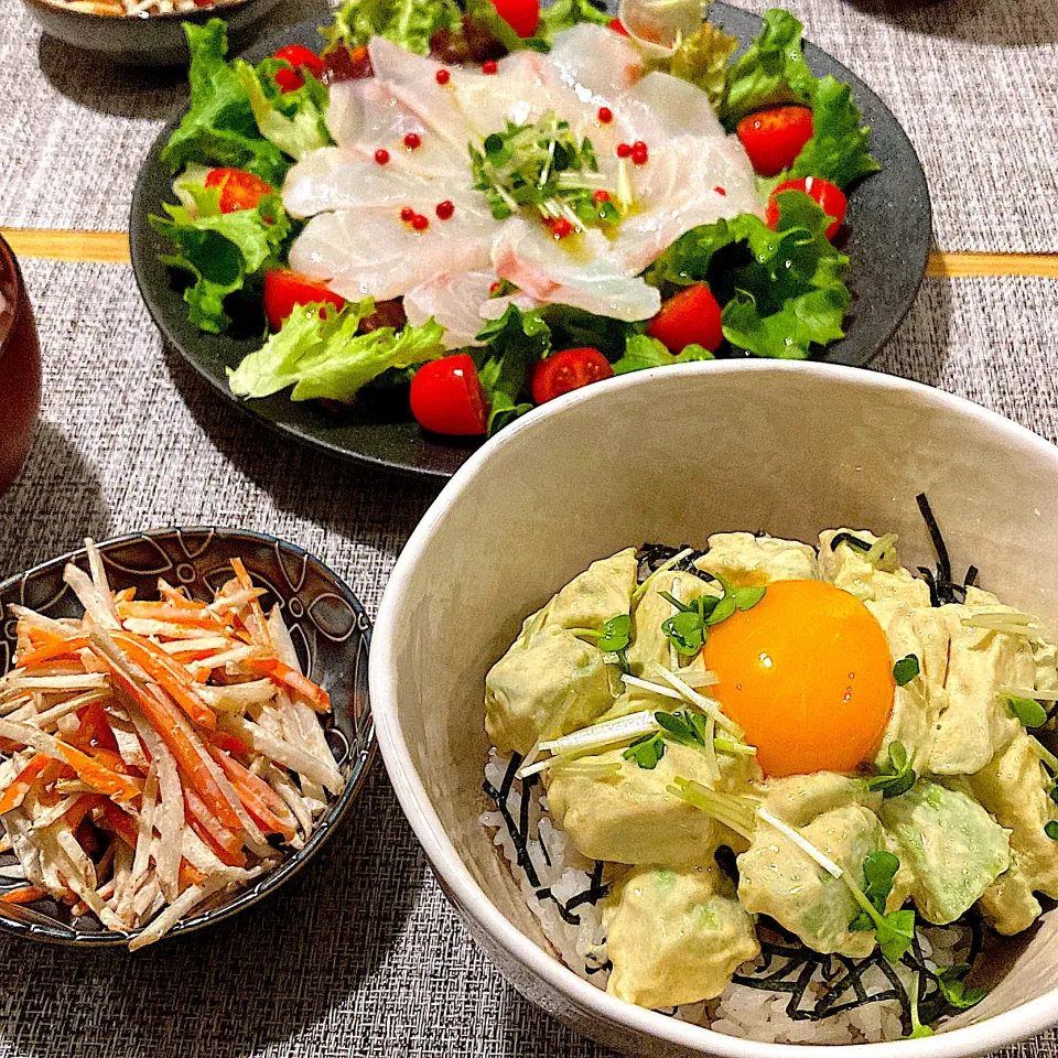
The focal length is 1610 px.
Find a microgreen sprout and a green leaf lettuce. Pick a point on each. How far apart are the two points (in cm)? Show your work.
Microgreen sprout: pixel (541, 173), depth ≈ 52.7 cm
Green leaf lettuce: pixel (332, 354), depth ≈ 47.3 cm
Difference in the image plane ≈ 9.0 cm
Depth difference = 52.7 - 47.3 = 5.4 cm
Distance = sqrt(difference in the image plane^2 + depth difference^2) = sqrt(9.0^2 + 5.4^2) = 10.5 cm
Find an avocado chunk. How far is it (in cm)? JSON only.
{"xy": [644, 808], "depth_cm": 31.9}
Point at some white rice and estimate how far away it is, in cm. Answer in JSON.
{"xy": [709, 1014], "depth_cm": 33.0}
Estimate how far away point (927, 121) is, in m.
0.584
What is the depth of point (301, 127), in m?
0.556
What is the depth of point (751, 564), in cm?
34.8
